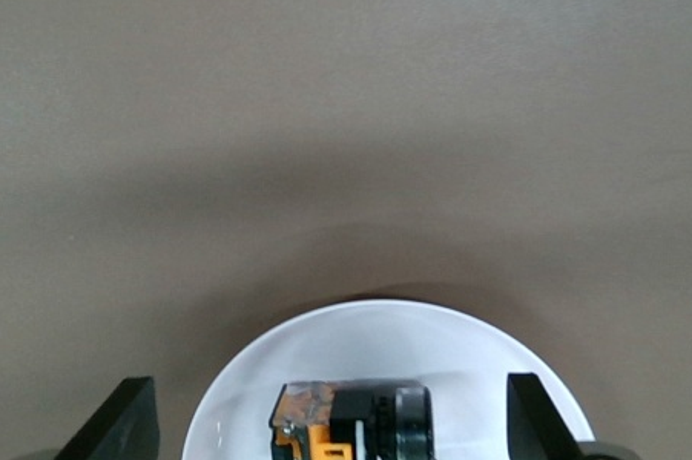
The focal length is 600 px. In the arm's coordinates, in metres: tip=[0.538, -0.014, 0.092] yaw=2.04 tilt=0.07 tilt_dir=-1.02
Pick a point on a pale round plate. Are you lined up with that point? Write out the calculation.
Pale round plate: pixel (369, 339)
Spot straight below the gripper: (360, 277)
Error right in the image ≈ 0.004 m
Error up in the image ≈ -0.027 m
Image right, in the arm's axes = (cos(yaw), sin(yaw)) = (cos(2.04), sin(2.04)) = (-0.452, 0.892)
Image up, in the arm's axes = (-sin(yaw), cos(yaw)) = (-0.892, -0.452)
Move = error right · image right + error up · image up = 0.004 · (-0.452, 0.892) + (-0.027) · (-0.892, -0.452) = (0.022, 0.016) m
New position = tip + move = (0.538, -0.014) + (0.022, 0.016) = (0.560, 0.002) m
Length of the move = √(0.022² + 0.016²) = 0.027 m
Lined up (within 0.02 m)? 0.027 ≥ 0.02, so no
